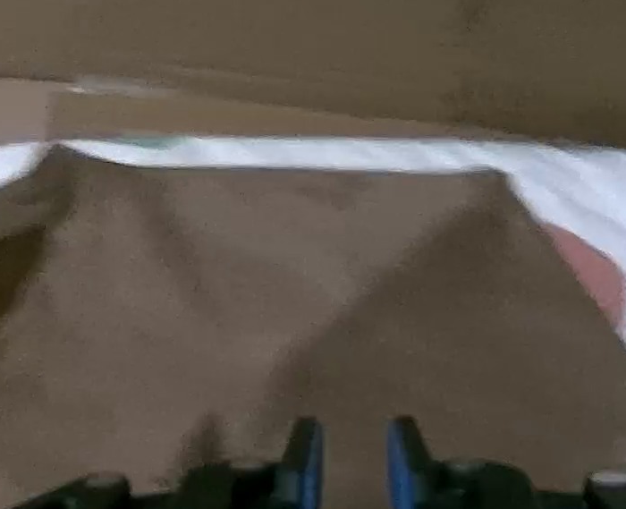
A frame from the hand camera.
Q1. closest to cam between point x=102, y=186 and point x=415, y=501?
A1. point x=415, y=501

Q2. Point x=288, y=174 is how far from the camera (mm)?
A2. Roughly 275 millimetres.

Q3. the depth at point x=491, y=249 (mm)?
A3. Point x=491, y=249 sits about 257 millimetres away.

